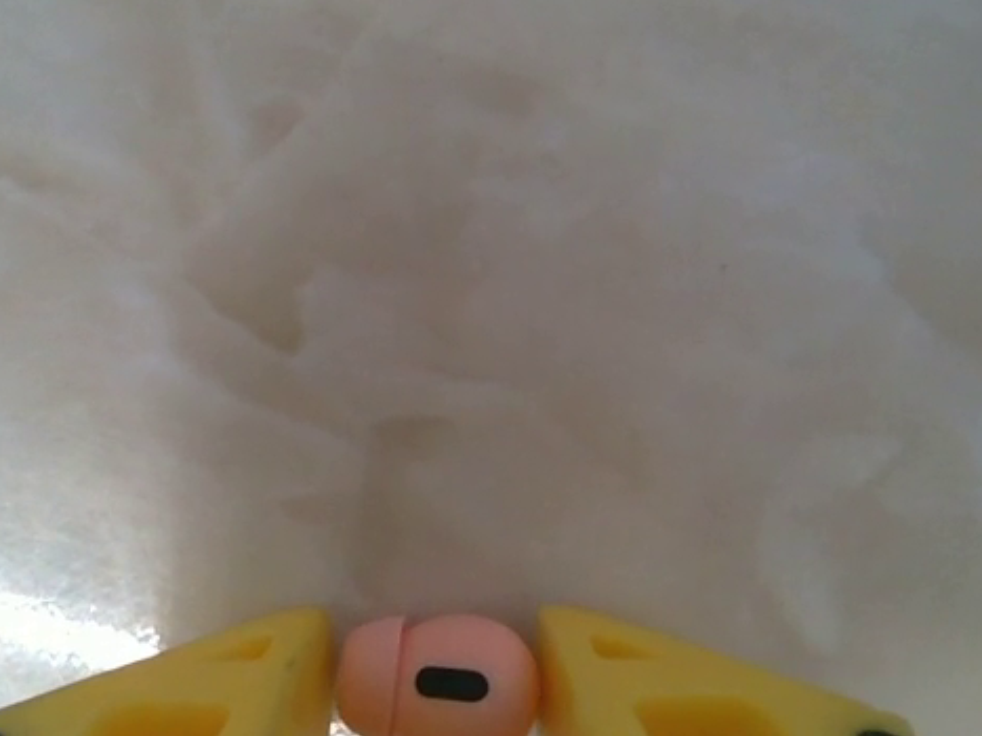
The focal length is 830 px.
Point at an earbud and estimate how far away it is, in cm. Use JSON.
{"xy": [442, 686], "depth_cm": 8.1}
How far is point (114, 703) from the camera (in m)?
0.070
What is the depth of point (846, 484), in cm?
9.1
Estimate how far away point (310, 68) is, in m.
0.082
